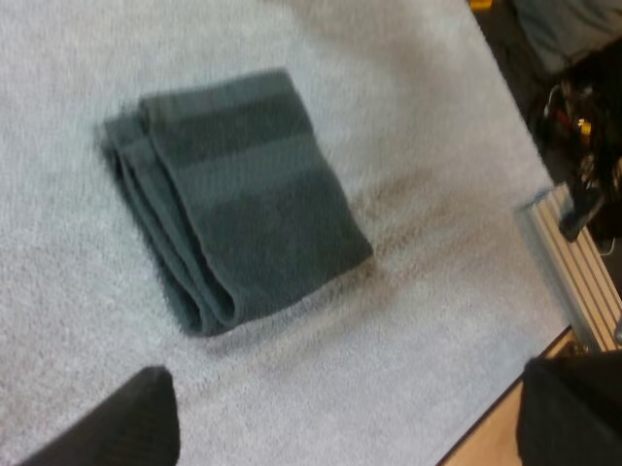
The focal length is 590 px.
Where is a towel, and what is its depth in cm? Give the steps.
Pixel: (236, 198)
Endpoints: (182, 91), (285, 307)
Size in the image = √((285 − 182)² + (307 − 91)²) = 239 px
Actual size ≈ 15.4 cm
Depth = focal length × actual size / size in the image = 590 × 15.4 / 239 = 38.0 cm
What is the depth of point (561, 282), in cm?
57.3
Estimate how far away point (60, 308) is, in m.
0.313
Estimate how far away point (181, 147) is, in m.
0.370
